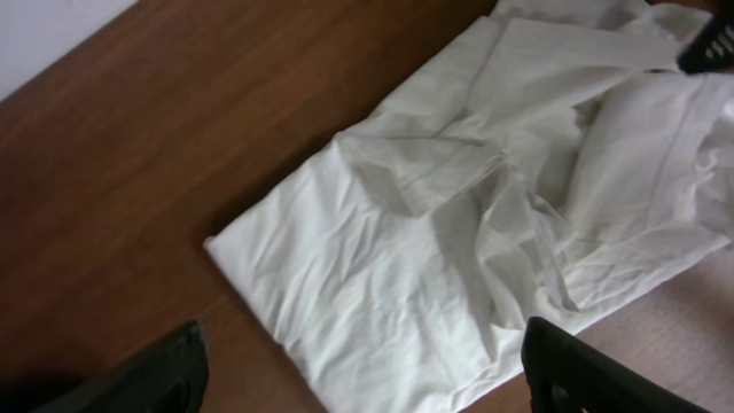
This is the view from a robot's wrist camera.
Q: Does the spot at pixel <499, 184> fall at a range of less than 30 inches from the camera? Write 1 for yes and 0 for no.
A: 1
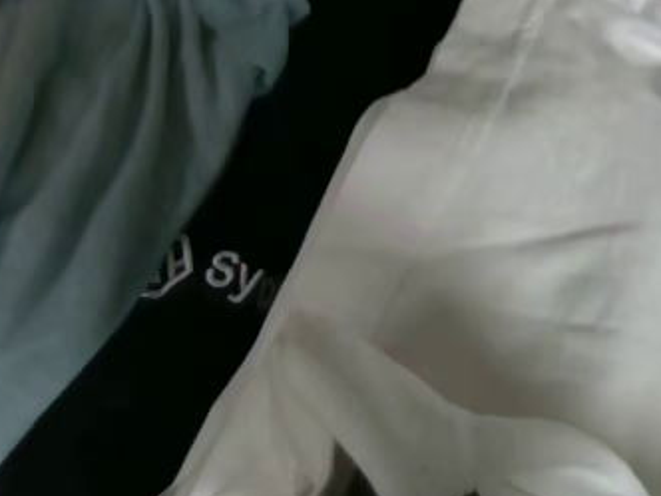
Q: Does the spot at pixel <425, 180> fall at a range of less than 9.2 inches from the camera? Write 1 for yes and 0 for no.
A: 1
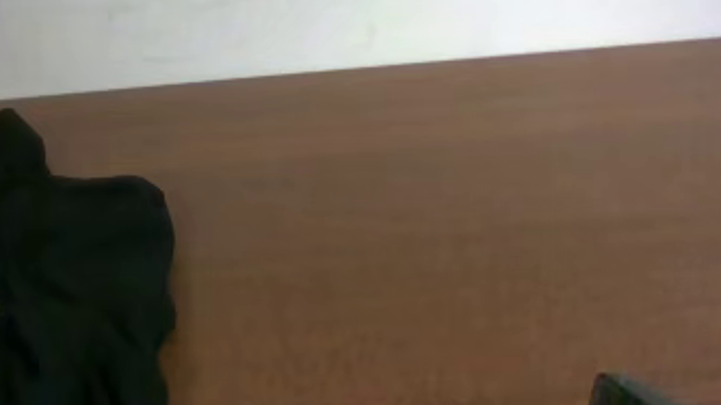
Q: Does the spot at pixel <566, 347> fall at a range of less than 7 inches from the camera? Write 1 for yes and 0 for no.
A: 0
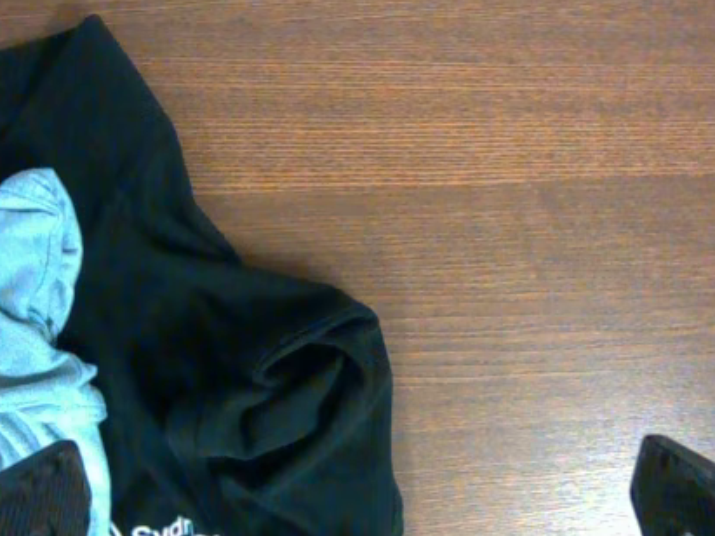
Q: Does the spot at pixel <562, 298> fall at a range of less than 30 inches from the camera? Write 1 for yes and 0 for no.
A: 1
